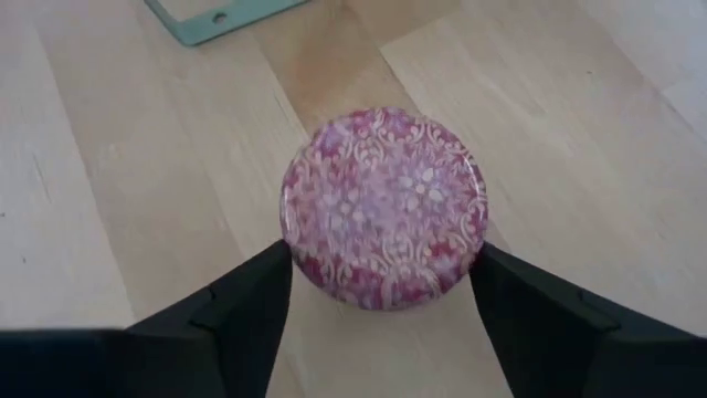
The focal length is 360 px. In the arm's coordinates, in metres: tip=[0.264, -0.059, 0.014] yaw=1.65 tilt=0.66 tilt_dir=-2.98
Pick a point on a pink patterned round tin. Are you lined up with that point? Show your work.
Pink patterned round tin: at (382, 206)
Where the gripper would land if it went straight down: (386, 257)
Offset right in the image: about -0.001 m
Offset up in the image: about 0.011 m
Image right, in the arm's axes = (cos(yaw), sin(yaw)) = (cos(1.65), sin(1.65)) = (-0.079, 0.997)
Image up, in the arm's axes = (-sin(yaw), cos(yaw)) = (-0.997, -0.079)
Move = offset right * image right + offset up * image up = -0.001 * (-0.079, 0.997) + 0.011 * (-0.997, -0.079) = (-0.011, -0.002) m
Target = tip + move = (0.264, -0.059) + (-0.011, -0.002) = (0.253, -0.061) m
Length of the move = sqrt((-0.011)^2 + (-0.002)^2) = 0.011 m
Lined up (within 0.02 m)? 0.011 < 0.02, so yes
